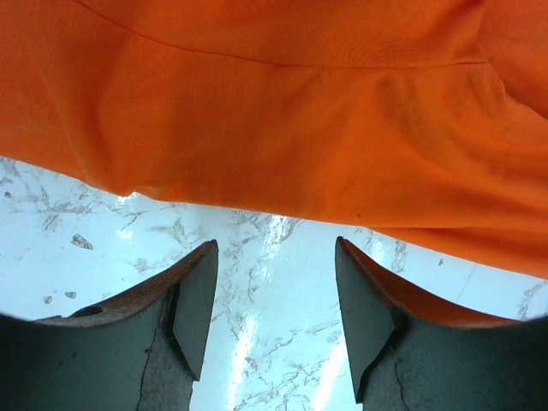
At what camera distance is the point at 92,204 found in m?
0.163

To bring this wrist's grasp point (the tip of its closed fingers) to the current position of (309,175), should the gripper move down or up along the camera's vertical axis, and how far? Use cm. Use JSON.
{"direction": "up", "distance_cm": 3.4}

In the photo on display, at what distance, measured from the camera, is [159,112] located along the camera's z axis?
0.139 metres

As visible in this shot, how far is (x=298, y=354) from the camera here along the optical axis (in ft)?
0.741

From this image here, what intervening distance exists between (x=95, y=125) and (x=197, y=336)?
0.300 ft

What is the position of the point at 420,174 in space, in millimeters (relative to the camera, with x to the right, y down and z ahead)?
(74, -17, 175)

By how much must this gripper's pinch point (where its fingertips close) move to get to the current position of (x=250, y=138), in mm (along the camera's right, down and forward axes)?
(-11, -49, 1)

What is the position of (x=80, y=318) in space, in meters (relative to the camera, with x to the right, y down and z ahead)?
(-0.041, 0.023, 0.068)

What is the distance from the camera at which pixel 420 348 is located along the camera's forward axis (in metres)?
0.060

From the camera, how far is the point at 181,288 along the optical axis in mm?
93

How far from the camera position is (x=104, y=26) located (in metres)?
0.121

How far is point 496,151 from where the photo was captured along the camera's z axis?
6.85 inches

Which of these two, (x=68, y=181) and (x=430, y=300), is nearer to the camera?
(x=430, y=300)

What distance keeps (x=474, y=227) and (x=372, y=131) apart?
0.095 metres

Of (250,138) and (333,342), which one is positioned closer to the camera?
(250,138)

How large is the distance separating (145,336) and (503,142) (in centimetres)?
18.6

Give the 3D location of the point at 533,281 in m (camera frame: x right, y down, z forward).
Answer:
(0.181, 0.053, 0.237)

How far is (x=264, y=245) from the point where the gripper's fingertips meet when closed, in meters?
0.039

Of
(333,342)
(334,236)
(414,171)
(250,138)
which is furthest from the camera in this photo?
(333,342)

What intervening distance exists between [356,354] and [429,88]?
0.378 ft

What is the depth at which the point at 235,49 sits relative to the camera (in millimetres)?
133

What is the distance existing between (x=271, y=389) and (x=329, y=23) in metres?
0.227

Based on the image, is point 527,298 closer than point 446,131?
No

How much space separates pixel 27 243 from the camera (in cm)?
16.5

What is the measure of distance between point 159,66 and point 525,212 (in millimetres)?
210

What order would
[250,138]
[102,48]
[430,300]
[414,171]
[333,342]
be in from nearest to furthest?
[430,300] → [102,48] → [250,138] → [414,171] → [333,342]

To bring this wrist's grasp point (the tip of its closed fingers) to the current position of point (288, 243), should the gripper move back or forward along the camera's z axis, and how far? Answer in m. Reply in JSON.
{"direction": "forward", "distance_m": 0.041}
